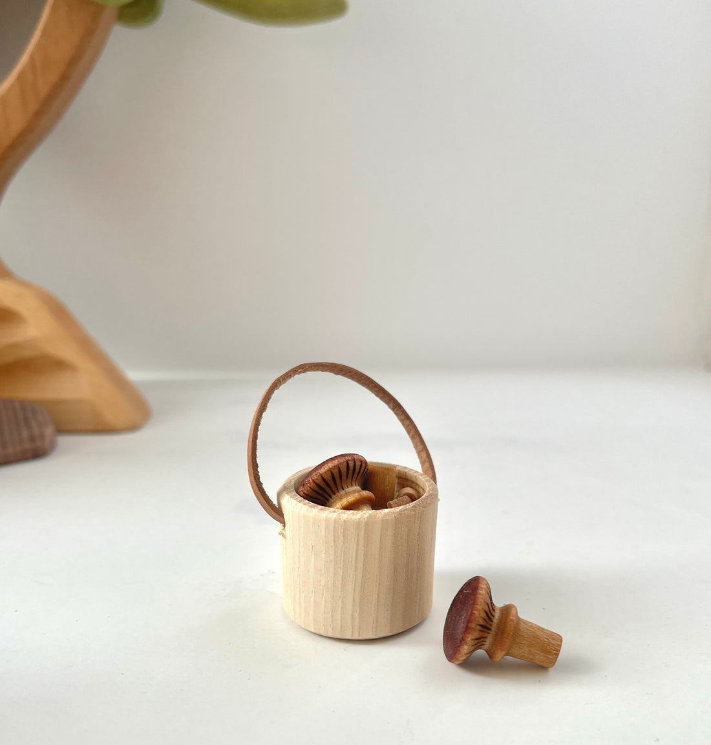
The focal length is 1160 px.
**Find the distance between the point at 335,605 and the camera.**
That's 291 mm.

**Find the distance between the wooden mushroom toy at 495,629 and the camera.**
That's 278 mm.

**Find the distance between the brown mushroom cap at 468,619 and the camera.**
That's 272 mm.

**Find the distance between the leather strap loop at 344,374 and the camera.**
That's 314 mm.

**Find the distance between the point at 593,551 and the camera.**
That's 351 mm.

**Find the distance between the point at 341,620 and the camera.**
That's 291 mm.

